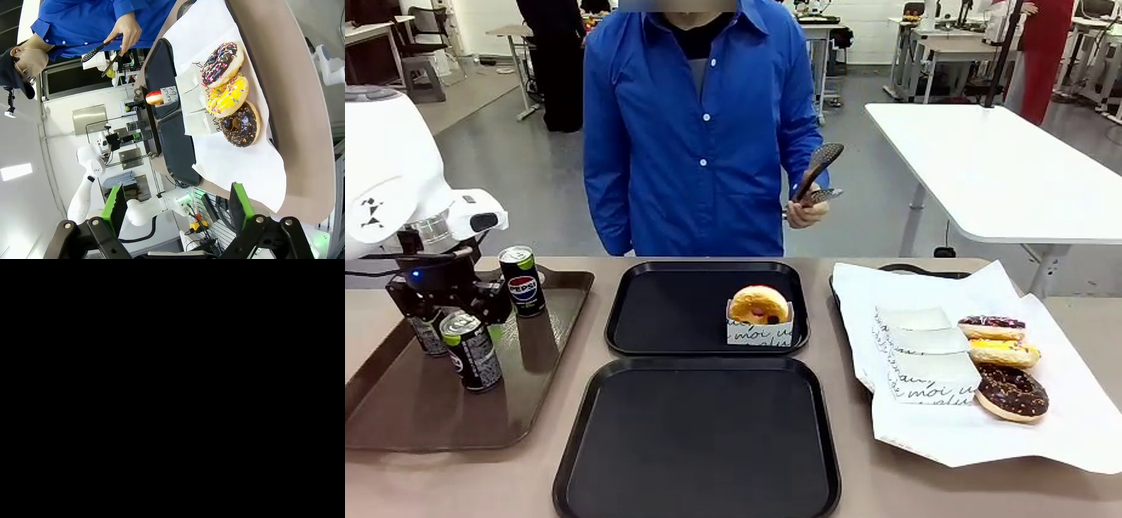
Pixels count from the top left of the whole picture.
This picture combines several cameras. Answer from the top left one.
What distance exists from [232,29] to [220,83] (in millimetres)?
113

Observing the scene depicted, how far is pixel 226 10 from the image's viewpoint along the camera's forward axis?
322mm

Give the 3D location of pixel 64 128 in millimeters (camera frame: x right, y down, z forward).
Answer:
(-1636, -117, 2784)

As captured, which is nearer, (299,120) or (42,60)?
(299,120)

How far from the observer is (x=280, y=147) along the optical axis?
0.329 m

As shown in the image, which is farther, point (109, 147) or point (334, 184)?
point (109, 147)

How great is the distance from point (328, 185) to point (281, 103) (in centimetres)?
16.5

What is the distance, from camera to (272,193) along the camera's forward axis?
317mm

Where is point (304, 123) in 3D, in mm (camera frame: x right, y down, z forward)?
(219, -19, 268)

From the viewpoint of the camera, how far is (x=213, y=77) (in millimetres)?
348

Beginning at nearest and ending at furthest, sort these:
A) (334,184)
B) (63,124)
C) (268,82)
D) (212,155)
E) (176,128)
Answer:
(334,184)
(268,82)
(212,155)
(176,128)
(63,124)

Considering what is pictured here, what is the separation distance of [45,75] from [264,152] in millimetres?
3708

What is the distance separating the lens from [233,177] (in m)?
0.425

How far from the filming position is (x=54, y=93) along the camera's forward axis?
297.0cm

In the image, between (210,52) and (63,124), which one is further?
(63,124)

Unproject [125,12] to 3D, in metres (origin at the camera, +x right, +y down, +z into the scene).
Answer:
(-0.143, -0.398, 0.541)

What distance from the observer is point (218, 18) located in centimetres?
35.3

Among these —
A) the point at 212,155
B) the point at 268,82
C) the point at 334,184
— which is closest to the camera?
the point at 334,184

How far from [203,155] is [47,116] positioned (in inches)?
118.23

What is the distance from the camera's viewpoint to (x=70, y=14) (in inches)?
21.07

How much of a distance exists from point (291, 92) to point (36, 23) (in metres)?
0.818

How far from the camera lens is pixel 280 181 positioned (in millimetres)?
294

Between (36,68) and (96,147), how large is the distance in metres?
0.466
